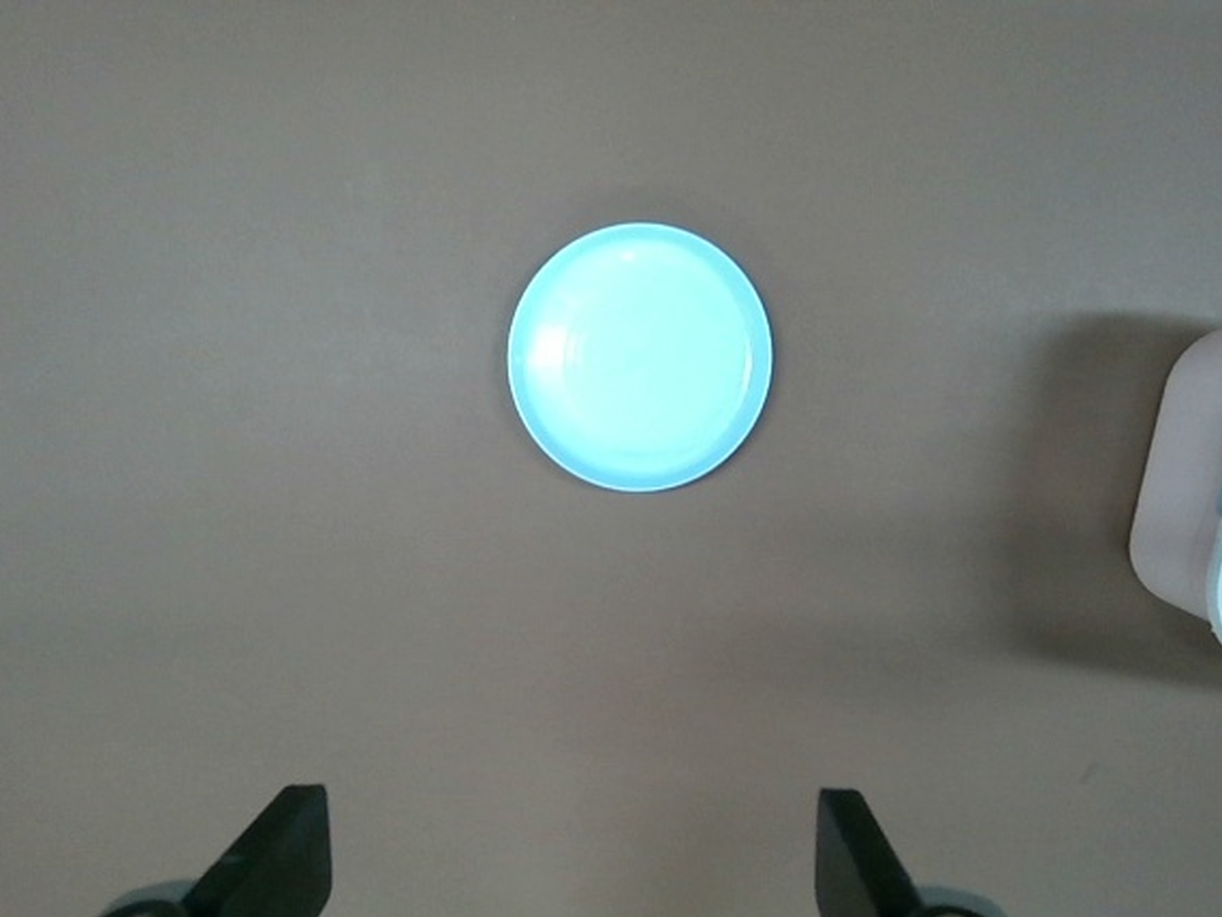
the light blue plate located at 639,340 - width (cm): 18.4
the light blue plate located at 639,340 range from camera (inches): 23.2
